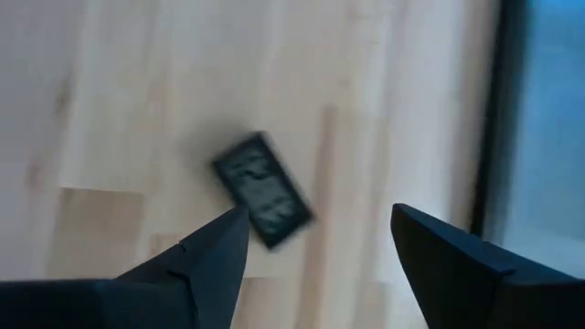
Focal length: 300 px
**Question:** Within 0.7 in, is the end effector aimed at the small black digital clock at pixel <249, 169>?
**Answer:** No

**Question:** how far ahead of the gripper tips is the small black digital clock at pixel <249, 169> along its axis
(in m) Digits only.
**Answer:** 0.053

